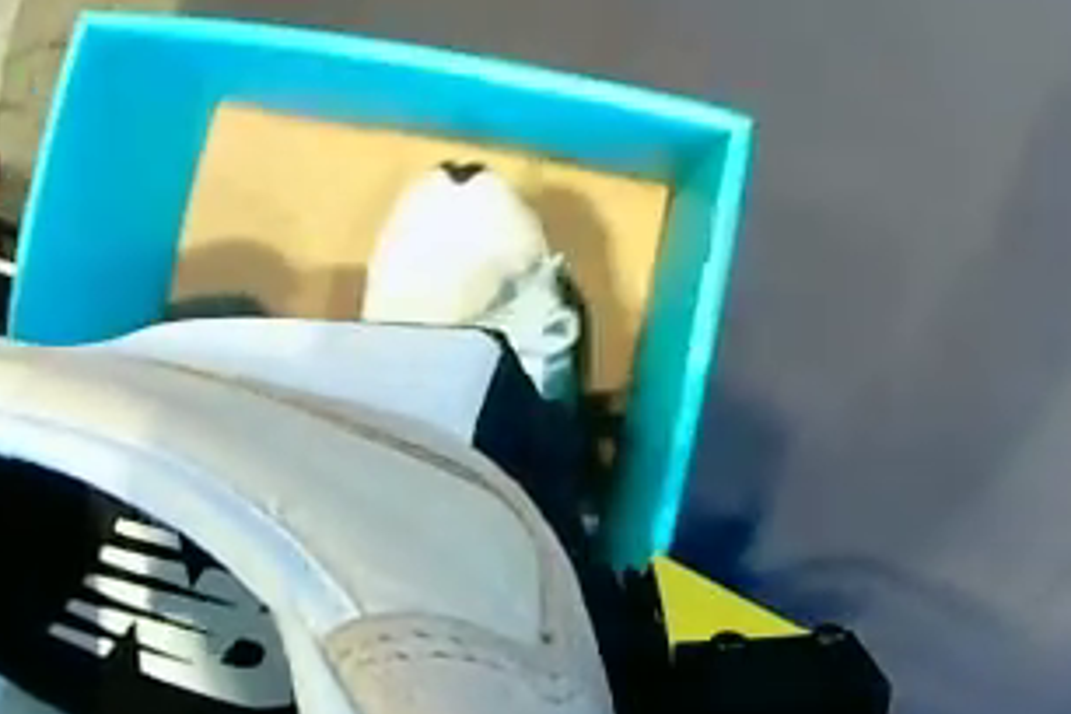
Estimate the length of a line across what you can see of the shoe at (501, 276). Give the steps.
Physical size ≈ 10.0 cm
Edges: (387, 226), (580, 310)
Apparent size = √((580 - 387)² + (310 - 226)²) = 210 px
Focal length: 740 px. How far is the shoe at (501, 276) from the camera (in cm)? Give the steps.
Depth = focal length · physical size / apparent size = 740 · 10.0 / 210 = 35.2 cm
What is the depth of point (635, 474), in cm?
33.1
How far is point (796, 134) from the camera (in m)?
0.421
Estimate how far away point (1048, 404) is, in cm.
42.6
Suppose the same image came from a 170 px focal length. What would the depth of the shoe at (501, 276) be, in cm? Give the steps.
Depth = focal length · physical size / apparent size = 170 · 10.0 / 210 = 8.1 cm
